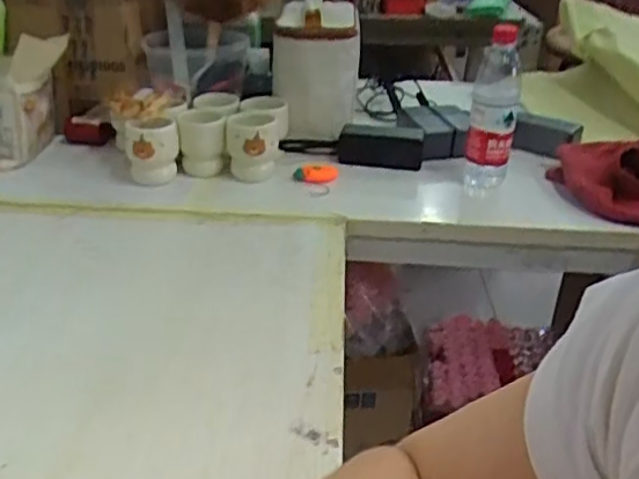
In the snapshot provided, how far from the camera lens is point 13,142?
998mm

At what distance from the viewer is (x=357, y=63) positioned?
1.071 metres

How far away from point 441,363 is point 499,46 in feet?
2.231

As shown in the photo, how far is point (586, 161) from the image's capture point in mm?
960

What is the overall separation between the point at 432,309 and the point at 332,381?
104.0 cm

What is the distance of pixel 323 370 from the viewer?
2.033ft

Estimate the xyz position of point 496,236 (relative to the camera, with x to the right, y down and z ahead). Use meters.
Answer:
(0.225, -0.004, 0.883)

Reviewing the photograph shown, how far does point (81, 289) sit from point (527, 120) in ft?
2.498

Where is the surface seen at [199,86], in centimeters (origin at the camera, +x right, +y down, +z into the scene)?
(-19.1, -24.5, 104.9)

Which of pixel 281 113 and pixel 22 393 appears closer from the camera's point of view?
pixel 22 393

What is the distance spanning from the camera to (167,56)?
113.4 centimetres

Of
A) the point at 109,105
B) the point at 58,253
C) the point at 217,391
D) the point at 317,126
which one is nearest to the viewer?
the point at 217,391

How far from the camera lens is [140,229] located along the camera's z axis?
0.840 metres

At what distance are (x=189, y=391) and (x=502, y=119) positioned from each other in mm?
584

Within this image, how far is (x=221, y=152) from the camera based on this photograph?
0.986 m

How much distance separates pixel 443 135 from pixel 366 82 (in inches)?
10.76

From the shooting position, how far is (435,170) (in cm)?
104.5

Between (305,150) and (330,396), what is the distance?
0.526 meters

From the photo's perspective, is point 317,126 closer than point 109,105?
No

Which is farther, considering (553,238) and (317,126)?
(317,126)

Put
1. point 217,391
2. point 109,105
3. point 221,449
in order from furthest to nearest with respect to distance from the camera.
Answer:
point 109,105
point 217,391
point 221,449

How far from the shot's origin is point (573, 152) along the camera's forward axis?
3.291 ft

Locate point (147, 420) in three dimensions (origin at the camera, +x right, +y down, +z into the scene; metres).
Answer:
(-0.140, 0.148, 0.533)
